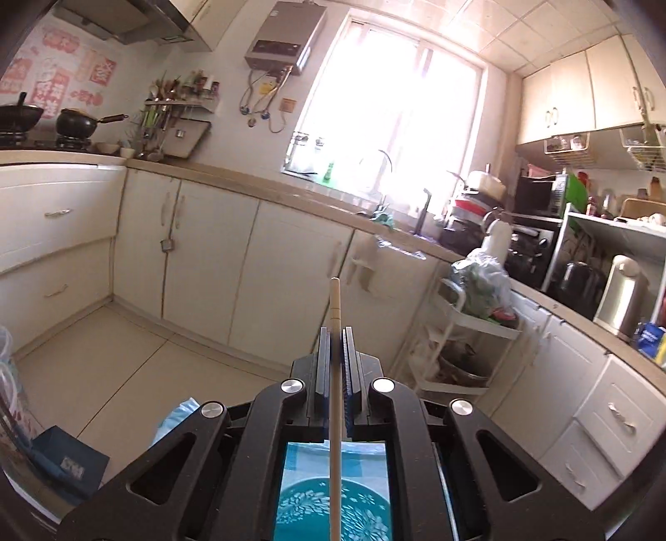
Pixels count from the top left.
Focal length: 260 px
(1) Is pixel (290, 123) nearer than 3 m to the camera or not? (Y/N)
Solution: Y.
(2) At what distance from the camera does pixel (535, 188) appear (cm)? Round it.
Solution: Approximately 109 cm.
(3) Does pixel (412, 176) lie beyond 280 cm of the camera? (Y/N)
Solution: N.
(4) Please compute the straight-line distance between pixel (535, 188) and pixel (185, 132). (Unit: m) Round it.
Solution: Approximately 2.11 m.
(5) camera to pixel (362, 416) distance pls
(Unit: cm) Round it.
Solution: Approximately 7 cm.
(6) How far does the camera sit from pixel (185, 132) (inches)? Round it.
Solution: Approximately 47 in.
